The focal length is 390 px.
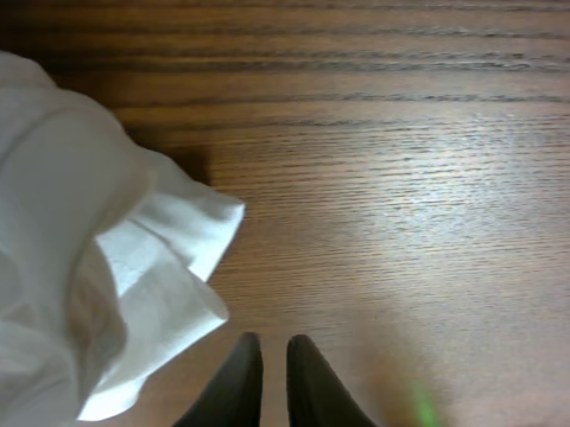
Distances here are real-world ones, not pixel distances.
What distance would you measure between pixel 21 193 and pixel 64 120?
0.021 m

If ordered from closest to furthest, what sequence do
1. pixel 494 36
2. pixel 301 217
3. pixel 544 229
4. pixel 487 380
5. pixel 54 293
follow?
pixel 54 293 < pixel 494 36 < pixel 301 217 < pixel 544 229 < pixel 487 380

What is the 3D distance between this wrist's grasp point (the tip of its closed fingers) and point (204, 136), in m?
0.075

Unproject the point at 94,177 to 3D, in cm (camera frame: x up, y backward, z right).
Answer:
(0.9, -9.3, -4.7)

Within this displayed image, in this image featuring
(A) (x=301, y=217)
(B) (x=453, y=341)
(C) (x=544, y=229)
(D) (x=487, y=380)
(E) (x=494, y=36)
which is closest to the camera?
(E) (x=494, y=36)

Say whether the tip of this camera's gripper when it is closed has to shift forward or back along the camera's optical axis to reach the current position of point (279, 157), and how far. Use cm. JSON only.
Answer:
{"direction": "forward", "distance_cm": 4.4}

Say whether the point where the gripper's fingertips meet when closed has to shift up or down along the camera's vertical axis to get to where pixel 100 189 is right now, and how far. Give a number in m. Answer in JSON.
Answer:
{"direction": "up", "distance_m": 0.040}

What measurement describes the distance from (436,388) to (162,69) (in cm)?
26.0

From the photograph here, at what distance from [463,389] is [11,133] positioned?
296 millimetres

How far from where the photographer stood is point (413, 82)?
128mm

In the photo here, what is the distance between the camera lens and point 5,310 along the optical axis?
10.9 centimetres

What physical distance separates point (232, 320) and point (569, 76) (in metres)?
0.170

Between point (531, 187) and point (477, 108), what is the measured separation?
51 millimetres

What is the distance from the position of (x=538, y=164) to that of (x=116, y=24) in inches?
6.28

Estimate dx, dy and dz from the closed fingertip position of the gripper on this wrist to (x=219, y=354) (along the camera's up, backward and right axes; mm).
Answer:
(-43, -115, -33)

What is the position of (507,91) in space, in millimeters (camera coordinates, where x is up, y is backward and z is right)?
(42, -134, 77)

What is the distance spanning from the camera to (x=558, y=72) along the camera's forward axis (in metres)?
0.132

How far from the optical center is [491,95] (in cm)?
13.4

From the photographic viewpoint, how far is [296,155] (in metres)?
0.140

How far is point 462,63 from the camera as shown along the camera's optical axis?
0.126 meters

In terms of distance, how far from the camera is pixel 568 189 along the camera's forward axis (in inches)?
6.51

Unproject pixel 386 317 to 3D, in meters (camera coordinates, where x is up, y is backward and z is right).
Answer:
(-0.055, -0.206, 0.054)

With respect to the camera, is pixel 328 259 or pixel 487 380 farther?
pixel 487 380

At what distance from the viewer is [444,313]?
0.691 ft

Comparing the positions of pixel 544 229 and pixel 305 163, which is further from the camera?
pixel 544 229

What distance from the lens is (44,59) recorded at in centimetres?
11.0

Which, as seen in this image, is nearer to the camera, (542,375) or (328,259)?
(328,259)
